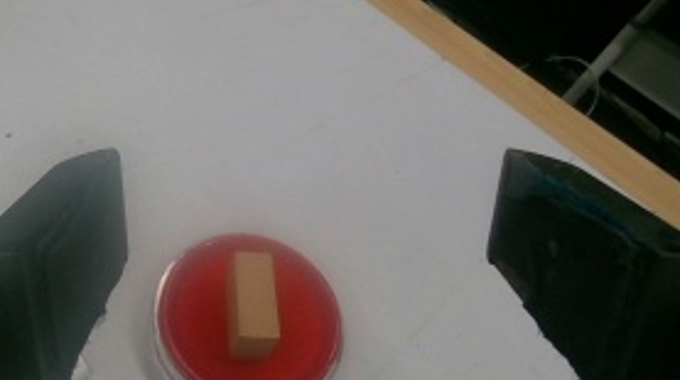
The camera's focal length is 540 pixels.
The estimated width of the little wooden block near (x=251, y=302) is 1.9 centimetres.
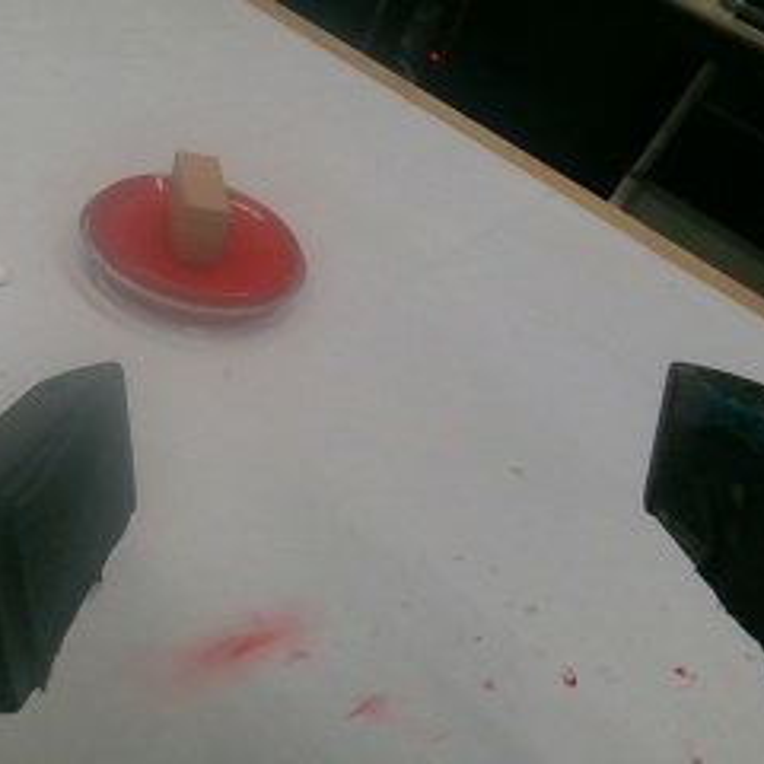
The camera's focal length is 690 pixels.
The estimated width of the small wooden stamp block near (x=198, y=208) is 1.8 centimetres.
